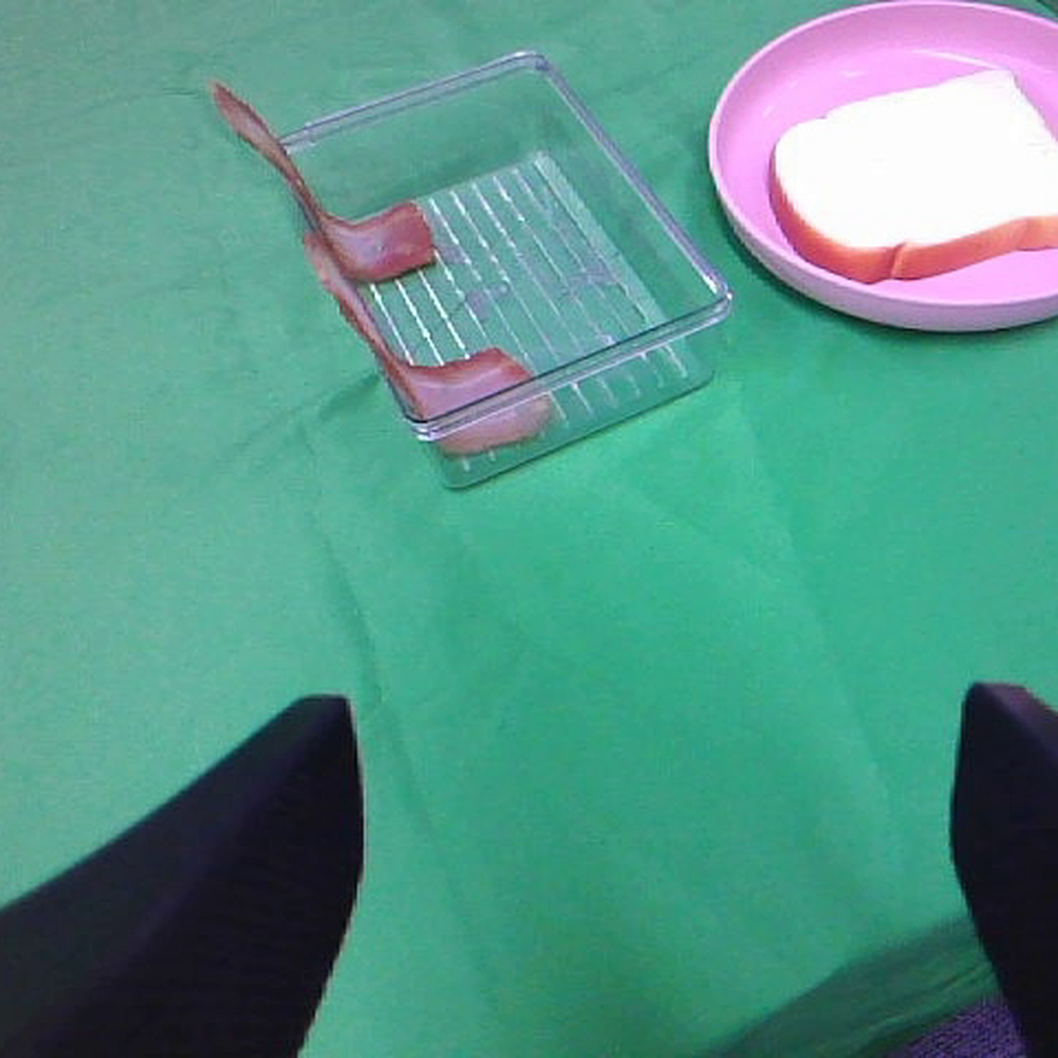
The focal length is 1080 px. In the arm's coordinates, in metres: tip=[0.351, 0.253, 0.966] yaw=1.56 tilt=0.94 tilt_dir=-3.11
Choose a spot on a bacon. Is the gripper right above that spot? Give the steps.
Bacon: pixel (389, 243)
Where the gripper would land: (681, 1034)
Offset right in the image ≈ -0.131 m
Offset up in the image ≈ 0.329 m
Image right, in the arm's axes = (cos(yaw), sin(yaw)) = (cos(1.56), sin(1.56)) = (0.011, 1.000)
Image up, in the arm's axes = (-sin(yaw), cos(yaw)) = (-1.000, 0.011)
Move = offset right * image right + offset up * image up = -0.131 * (0.011, 1.000) + 0.329 * (-1.000, 0.011) = (-0.330, -0.127) m
New position = tip + move = (0.351, 0.253) + (-0.330, -0.127) = (0.021, 0.126) m
Distance to move = sqrt((-0.330)^2 + (-0.127)^2) = 0.354 m
Lined up (within 0.02 m)? 0.354 >= 0.02, so no
